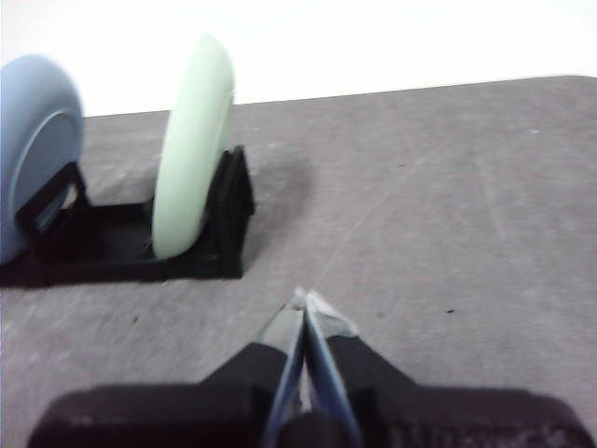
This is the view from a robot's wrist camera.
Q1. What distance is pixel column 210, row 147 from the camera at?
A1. 0.306 m

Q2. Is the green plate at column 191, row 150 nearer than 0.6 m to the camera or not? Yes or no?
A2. yes

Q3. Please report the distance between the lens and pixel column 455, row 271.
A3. 0.359 m

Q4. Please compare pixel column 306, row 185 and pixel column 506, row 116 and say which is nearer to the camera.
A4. pixel column 306, row 185

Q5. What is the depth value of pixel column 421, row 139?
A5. 0.577 m

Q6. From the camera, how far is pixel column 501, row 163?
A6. 0.500 m

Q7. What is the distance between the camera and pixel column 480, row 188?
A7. 0.461 m

